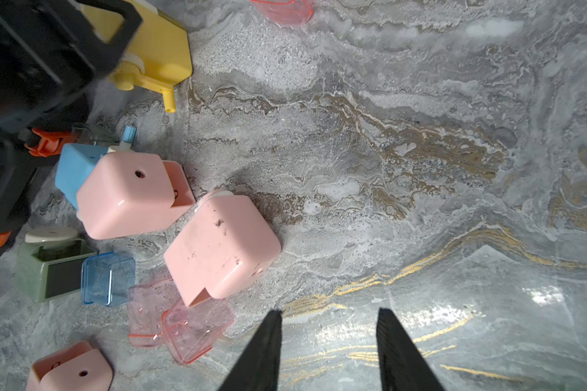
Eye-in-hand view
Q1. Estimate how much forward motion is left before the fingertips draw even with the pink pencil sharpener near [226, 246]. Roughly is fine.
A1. 9 cm

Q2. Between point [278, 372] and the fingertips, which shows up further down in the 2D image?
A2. point [278, 372]

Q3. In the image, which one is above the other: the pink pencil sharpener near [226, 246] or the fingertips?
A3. the pink pencil sharpener near [226, 246]

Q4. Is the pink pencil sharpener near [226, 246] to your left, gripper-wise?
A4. yes

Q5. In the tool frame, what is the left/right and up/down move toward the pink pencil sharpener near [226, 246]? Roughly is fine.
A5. left: 8 cm, down: 4 cm

